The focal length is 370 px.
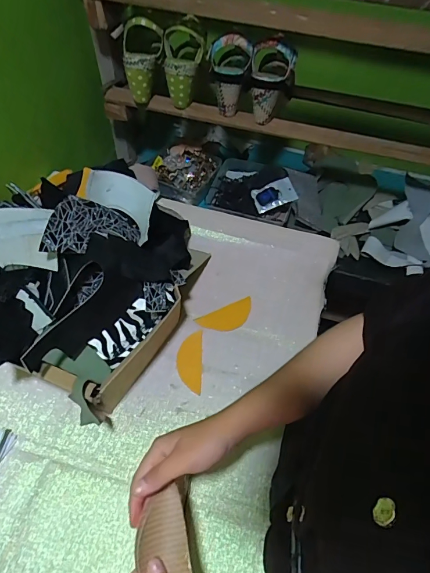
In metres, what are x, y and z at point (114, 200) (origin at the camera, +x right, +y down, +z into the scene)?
(-0.165, -0.141, 0.617)

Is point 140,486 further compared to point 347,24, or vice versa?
point 347,24

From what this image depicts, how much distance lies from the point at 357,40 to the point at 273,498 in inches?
25.76

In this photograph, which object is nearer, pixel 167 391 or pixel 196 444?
pixel 196 444

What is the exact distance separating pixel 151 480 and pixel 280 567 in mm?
156

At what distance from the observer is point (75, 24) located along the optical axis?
712 millimetres

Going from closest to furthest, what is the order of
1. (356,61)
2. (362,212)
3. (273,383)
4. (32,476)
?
(273,383)
(32,476)
(356,61)
(362,212)

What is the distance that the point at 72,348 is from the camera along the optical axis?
488 mm

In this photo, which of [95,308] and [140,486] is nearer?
[140,486]

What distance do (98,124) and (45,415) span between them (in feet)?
2.238

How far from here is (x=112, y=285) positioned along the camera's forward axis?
0.491 metres

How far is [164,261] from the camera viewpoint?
1.831 ft

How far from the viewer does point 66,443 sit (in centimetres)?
51.7

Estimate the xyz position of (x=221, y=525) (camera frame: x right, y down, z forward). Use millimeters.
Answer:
(8, 303, 477)

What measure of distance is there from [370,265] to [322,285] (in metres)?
0.233

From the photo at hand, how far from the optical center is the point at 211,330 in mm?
626

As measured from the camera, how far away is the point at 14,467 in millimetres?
496

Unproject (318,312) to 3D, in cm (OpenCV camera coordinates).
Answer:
(18.3, 4.7, 66.4)

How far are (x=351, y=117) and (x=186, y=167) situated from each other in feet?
1.298

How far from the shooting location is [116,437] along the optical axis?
52.5 centimetres

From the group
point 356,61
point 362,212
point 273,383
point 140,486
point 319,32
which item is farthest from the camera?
point 362,212

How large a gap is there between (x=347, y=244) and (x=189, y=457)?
666mm

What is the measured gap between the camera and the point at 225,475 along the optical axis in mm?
508
